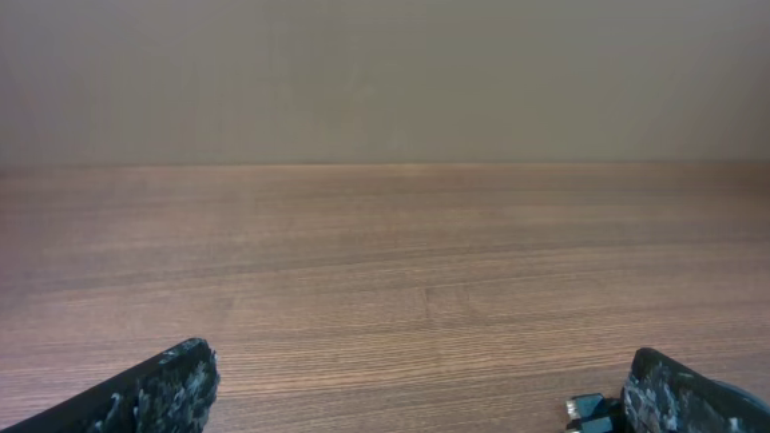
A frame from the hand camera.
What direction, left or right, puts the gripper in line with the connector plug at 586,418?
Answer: Right
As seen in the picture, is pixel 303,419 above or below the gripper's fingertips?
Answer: Below
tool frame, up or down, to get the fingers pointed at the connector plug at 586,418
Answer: Down
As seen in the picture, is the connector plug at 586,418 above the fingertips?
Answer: No
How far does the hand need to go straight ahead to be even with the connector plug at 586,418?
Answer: 112 mm
